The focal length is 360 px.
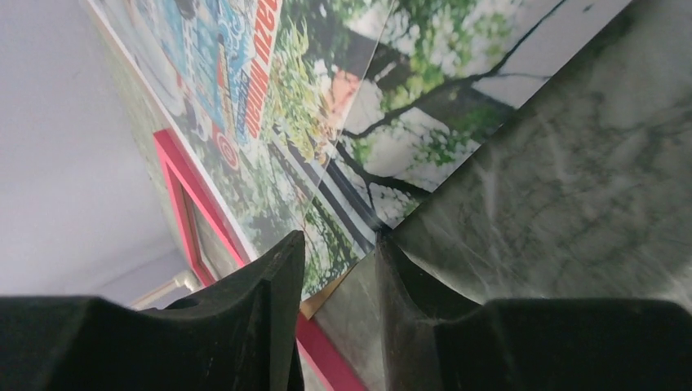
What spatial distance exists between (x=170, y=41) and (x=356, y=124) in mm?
182

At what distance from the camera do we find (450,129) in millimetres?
99

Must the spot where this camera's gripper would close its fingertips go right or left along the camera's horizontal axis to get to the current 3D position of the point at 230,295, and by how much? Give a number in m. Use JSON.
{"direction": "left", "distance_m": 0.022}

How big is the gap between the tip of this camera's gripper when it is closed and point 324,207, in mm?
28

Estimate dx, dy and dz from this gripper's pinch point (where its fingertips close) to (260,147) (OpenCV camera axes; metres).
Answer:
(-0.046, -0.045, 0.049)

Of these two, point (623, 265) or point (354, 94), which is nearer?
point (623, 265)

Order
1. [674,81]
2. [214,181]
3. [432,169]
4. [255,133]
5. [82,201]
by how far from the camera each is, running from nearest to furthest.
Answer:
[674,81] → [432,169] → [255,133] → [214,181] → [82,201]

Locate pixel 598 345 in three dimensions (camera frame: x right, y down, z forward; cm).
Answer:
(2.2, 1.4, 3.1)

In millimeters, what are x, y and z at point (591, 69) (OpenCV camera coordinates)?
(48, -25, 70)

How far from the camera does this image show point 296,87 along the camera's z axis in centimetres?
14.5

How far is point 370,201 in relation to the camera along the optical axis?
0.14m

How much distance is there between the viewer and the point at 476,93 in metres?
0.09

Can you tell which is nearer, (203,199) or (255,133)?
(255,133)

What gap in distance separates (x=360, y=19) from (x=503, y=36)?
0.04 m

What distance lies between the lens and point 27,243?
26.60 inches

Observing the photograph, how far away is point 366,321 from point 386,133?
0.14 meters

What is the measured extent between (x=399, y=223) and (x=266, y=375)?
2.89 inches

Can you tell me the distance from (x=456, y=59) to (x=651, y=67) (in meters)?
0.04

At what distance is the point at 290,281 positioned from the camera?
11.1 centimetres

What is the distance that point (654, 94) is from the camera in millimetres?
64

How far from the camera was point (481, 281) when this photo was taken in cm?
12.1

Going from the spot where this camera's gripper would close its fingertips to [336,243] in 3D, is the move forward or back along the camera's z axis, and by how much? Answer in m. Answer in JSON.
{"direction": "forward", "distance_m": 0.031}

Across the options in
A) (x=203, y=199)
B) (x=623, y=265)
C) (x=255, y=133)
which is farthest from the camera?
(x=203, y=199)

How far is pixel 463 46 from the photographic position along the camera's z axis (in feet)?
0.28

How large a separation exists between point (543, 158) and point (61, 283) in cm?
109.5

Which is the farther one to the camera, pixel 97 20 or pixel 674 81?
pixel 97 20

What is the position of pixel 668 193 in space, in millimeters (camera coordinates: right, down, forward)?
(63, 0, 70)
